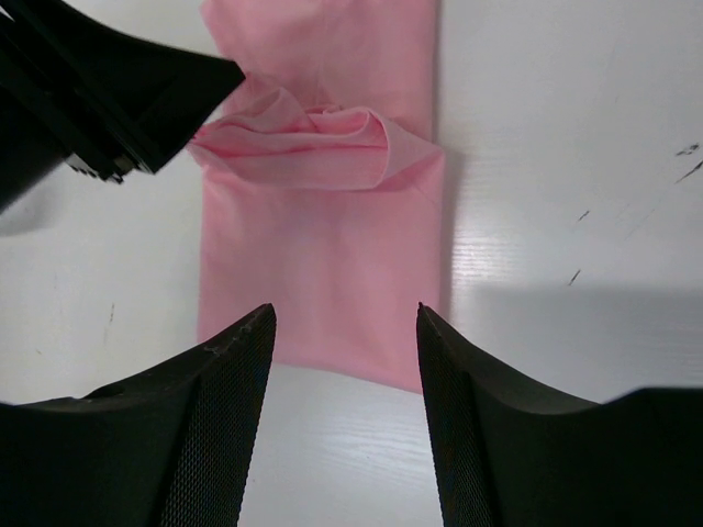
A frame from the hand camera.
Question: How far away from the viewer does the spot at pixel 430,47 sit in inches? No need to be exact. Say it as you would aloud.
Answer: eleven inches

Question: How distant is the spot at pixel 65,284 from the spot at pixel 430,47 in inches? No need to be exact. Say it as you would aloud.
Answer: eighteen inches

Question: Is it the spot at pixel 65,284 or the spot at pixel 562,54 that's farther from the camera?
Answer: the spot at pixel 65,284

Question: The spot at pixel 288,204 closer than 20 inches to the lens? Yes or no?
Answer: yes

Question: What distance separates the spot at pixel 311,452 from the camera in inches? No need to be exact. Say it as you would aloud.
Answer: thirteen inches

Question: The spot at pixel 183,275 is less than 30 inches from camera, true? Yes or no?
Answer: yes

